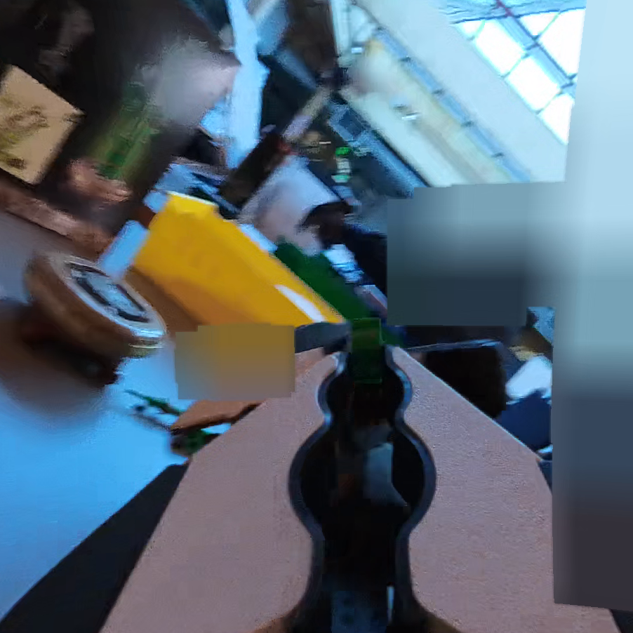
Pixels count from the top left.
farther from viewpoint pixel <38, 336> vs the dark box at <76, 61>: the dark box at <76, 61>
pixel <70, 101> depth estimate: 58.9 centimetres
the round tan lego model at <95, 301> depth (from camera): 42.3 centimetres
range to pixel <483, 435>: 9.6 centimetres
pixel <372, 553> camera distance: 41.7 centimetres
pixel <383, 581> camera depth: 41.5 centimetres
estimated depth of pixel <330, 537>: 40.5 centimetres
